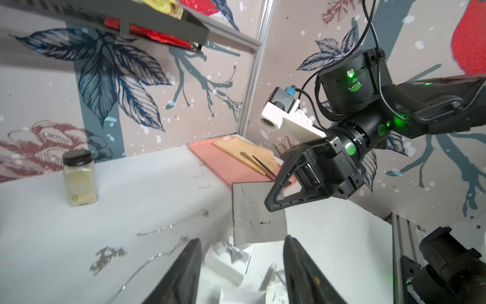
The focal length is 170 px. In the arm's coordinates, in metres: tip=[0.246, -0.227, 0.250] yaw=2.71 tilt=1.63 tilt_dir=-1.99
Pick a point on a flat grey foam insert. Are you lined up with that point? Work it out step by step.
Flat grey foam insert: pixel (257, 213)
Where the gripper would land if lowered straight down: below the picture
Offset right in the picture ≈ 0.034 m
Offset up in the picture ≈ 0.097 m
Picture right, in the arm's axes = (cos(yaw), sin(yaw)) = (cos(2.71), sin(2.71)) = (-0.908, 0.418)
Picture up, in the arm's axes = (-sin(yaw), cos(yaw)) = (-0.418, -0.908)
Move = offset right × picture right + offset up × picture up = 0.034 × (-0.908, 0.418) + 0.097 × (-0.418, -0.908) = (-0.071, -0.074) m
Target = tip + move = (0.246, -0.227) + (-0.071, -0.074) = (0.175, -0.301) m
Distance to move = √((-0.071)² + (-0.074)²) = 0.103 m
Lined up (within 0.02 m)? 0.103 ≥ 0.02, so no
